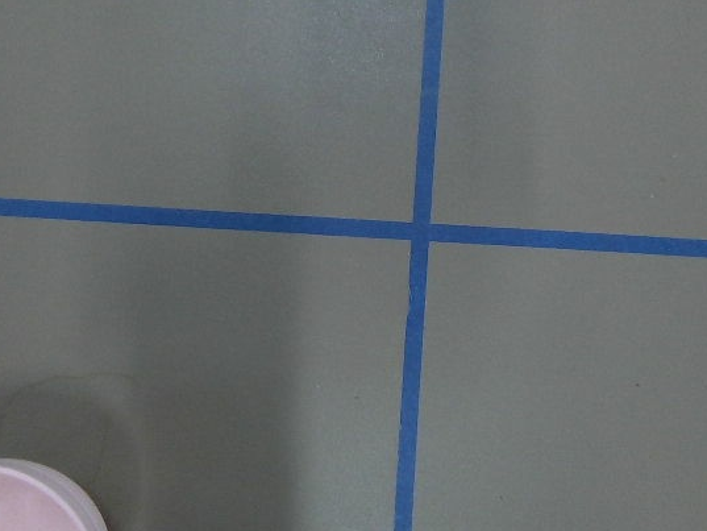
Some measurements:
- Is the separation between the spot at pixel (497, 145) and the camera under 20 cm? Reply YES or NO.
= NO
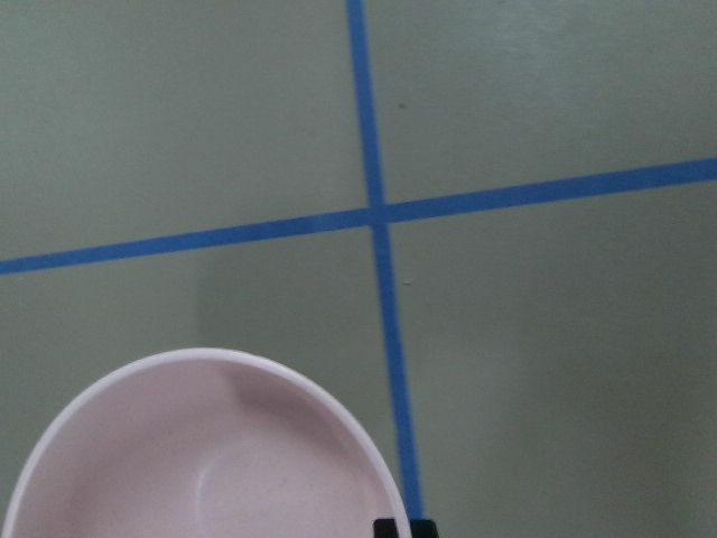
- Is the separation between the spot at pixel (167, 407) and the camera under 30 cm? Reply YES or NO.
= YES
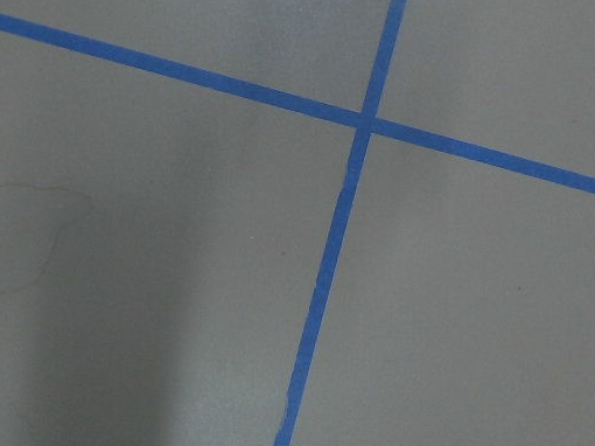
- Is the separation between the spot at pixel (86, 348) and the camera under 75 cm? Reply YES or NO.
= YES
